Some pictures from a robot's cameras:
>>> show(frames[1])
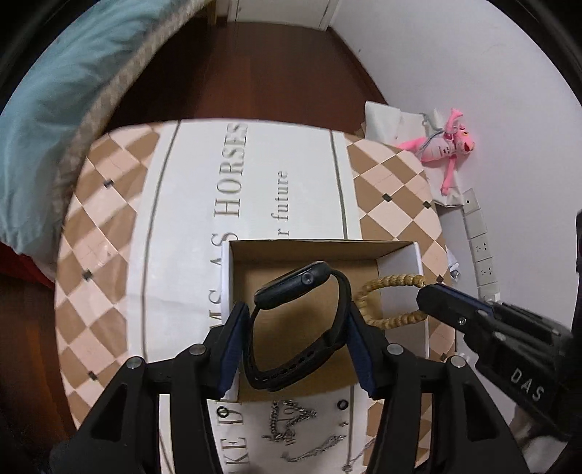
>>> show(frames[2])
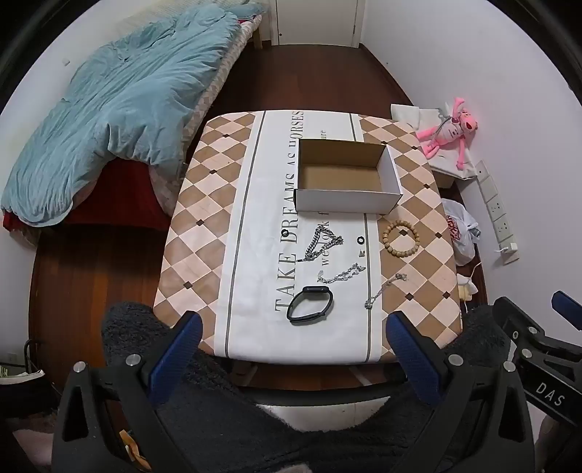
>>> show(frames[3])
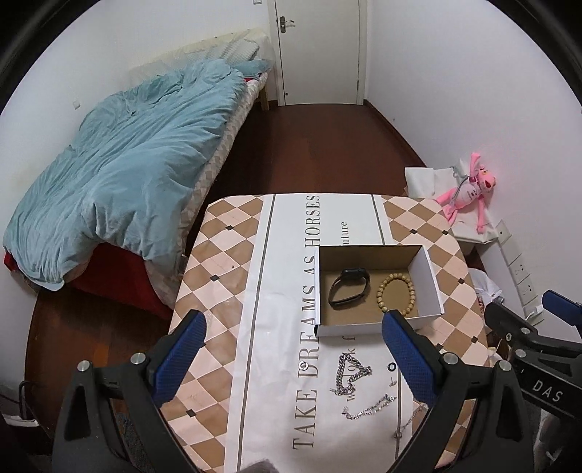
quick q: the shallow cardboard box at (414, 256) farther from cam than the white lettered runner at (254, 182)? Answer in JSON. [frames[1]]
{"answer": false}
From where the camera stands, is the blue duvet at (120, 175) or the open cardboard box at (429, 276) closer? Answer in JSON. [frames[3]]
{"answer": "open cardboard box"}
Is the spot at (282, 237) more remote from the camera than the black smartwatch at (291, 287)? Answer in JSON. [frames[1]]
{"answer": true}
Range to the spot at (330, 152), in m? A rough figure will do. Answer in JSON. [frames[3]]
{"answer_m": 1.43}
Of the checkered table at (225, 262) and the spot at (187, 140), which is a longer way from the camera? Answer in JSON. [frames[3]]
{"answer": "spot at (187, 140)"}
